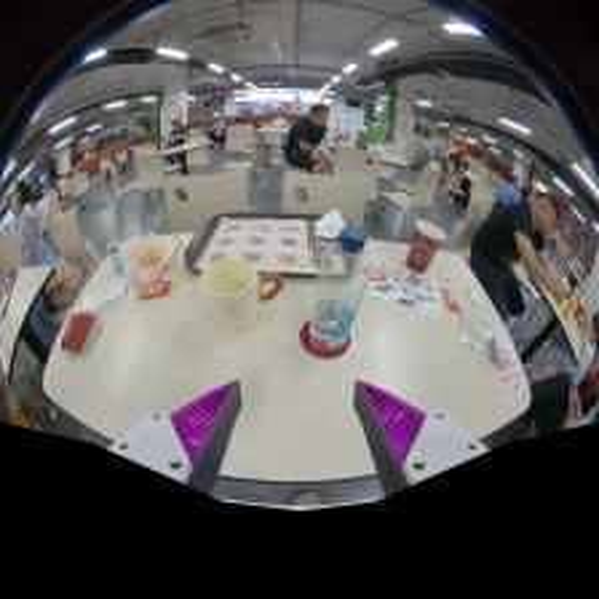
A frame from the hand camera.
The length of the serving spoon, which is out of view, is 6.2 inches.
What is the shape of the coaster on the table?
The coaster is round.
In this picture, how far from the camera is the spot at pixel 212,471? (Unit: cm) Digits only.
7.3
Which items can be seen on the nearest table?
Mug, bottle, coaster, tray, paper cup, papers
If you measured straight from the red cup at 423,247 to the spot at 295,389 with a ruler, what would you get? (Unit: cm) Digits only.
44.7
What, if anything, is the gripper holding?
The gripper is not holding anything.
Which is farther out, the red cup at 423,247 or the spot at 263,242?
spot at 263,242
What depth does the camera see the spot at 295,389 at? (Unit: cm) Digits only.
33.6
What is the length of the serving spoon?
6.2 inches
